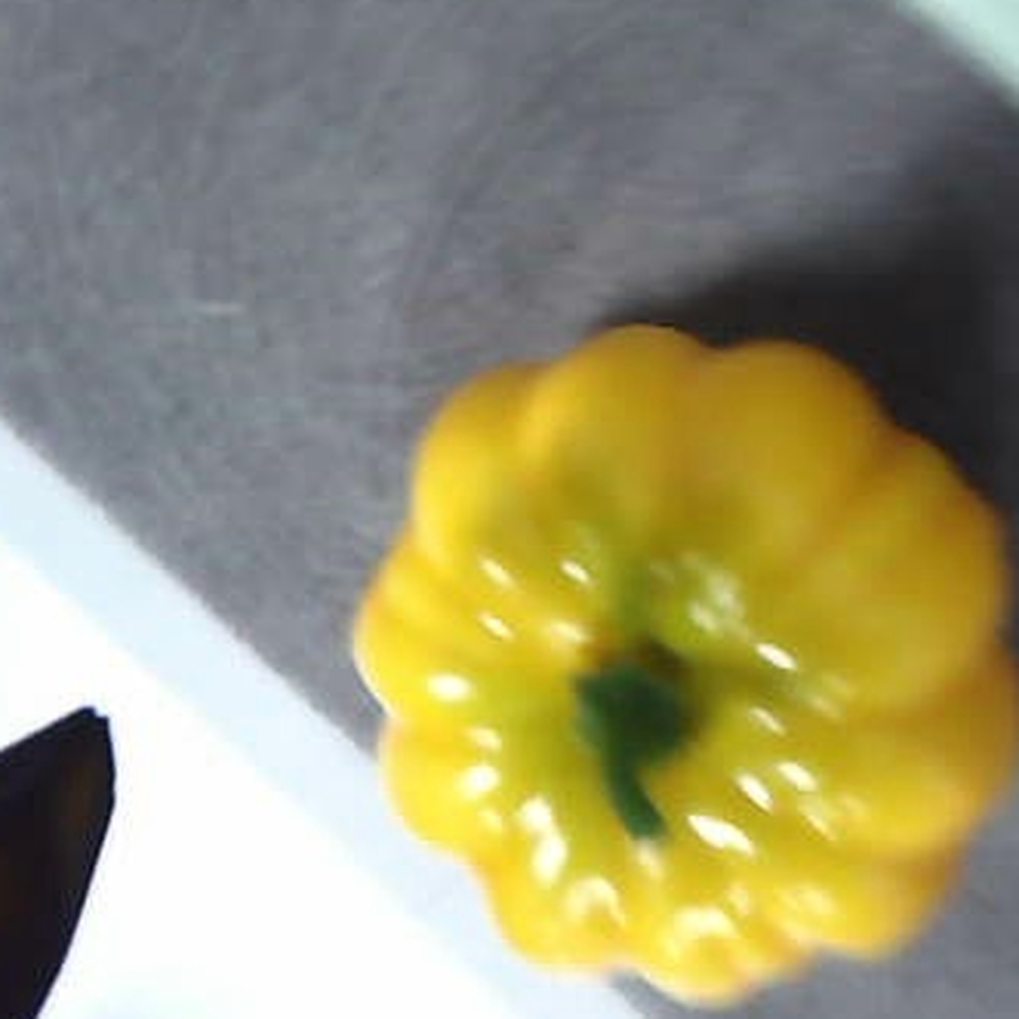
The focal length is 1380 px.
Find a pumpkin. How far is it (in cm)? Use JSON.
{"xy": [691, 654], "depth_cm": 15.3}
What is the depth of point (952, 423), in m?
0.188
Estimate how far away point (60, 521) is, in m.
0.230
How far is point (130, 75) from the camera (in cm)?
21.0
